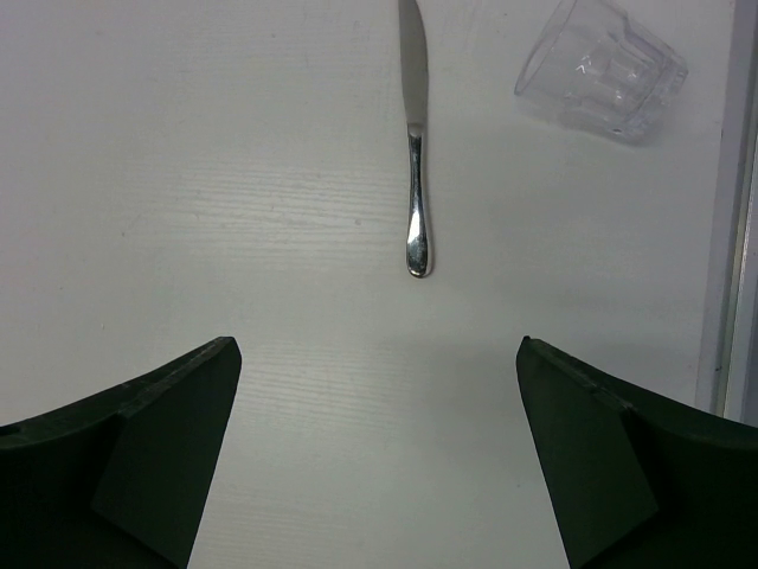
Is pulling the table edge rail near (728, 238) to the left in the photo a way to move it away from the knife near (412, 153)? no
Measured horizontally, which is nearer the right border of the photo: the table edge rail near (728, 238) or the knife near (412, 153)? the table edge rail
